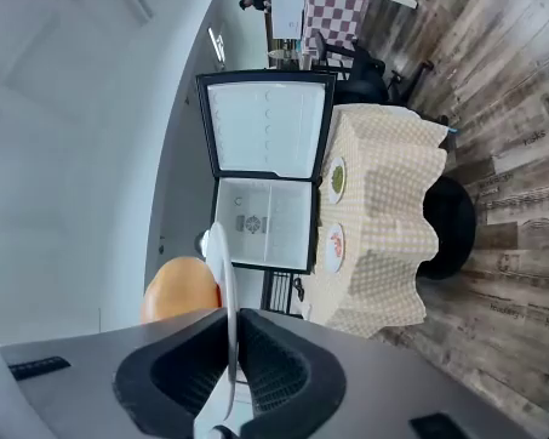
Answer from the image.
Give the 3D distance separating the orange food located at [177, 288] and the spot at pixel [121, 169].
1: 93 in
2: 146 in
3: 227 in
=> 1: 93 in
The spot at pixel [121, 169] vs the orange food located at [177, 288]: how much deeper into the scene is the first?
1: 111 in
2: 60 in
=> 2: 60 in
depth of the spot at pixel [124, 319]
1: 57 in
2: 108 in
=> 1: 57 in
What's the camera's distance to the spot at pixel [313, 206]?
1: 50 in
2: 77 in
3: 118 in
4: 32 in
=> 4: 32 in
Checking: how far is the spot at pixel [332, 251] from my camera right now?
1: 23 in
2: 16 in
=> 1: 23 in
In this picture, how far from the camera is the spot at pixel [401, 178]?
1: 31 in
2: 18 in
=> 2: 18 in
